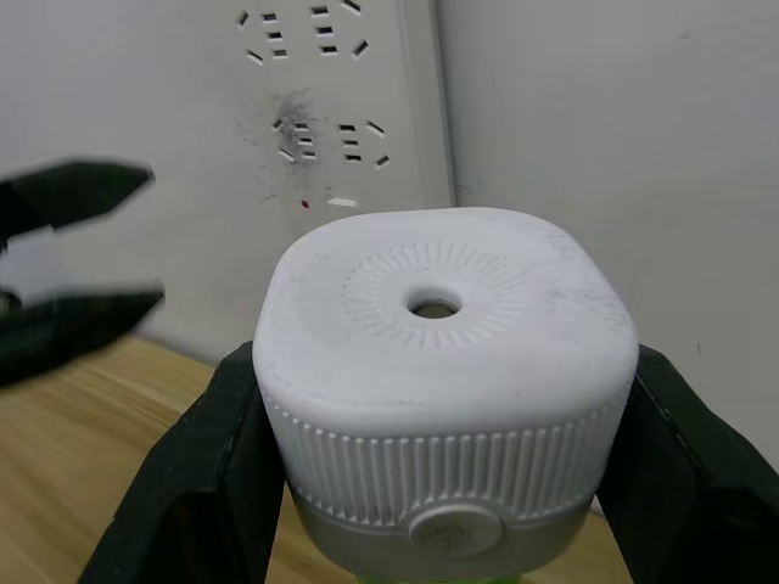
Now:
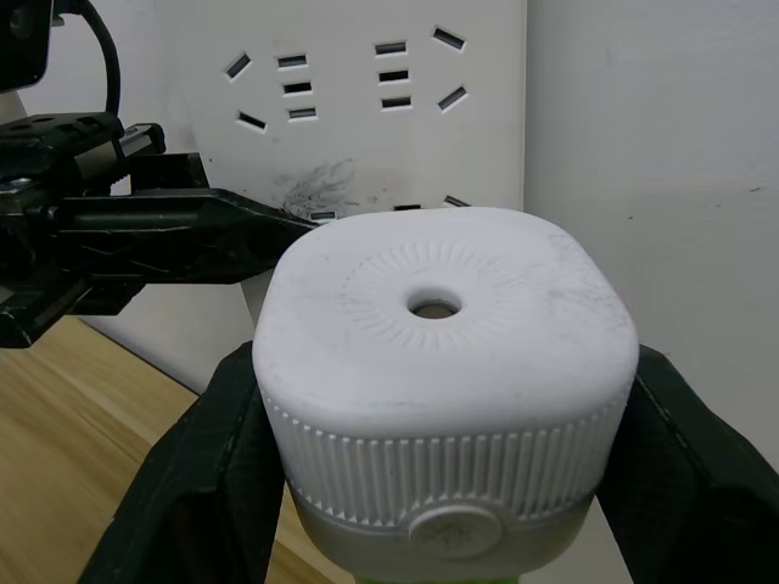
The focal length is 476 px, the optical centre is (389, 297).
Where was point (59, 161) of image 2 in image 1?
moved
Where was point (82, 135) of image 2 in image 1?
moved
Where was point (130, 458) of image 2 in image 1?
hidden
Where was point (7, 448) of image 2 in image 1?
[67, 447]
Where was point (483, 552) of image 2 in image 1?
on the gripper
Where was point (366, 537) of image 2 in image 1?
on the gripper
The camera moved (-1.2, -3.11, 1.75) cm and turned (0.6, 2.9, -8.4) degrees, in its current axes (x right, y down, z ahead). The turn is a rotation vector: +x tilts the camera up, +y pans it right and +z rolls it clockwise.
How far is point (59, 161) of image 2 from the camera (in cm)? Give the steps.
Match in image 1: it moved, so can't triangulate
Estimated depth: about 13.1 cm
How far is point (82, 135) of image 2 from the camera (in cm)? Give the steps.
Match in image 1: it moved, so can't triangulate
Estimated depth: about 14.4 cm
